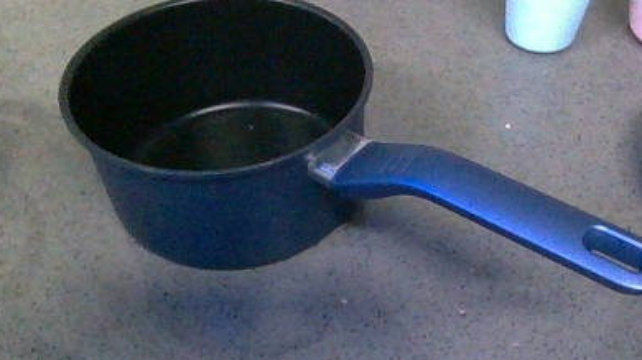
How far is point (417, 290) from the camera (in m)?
0.379
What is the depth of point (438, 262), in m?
0.388
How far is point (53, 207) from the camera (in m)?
0.416
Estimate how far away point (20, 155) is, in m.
0.446
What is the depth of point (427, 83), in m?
0.502
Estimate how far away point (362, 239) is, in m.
0.400
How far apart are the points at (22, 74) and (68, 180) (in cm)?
13.7
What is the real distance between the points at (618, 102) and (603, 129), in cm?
3.4
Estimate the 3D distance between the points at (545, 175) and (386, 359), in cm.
18.7
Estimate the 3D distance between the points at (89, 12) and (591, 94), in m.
0.437
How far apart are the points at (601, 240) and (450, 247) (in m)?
0.131
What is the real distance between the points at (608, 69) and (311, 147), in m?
0.311
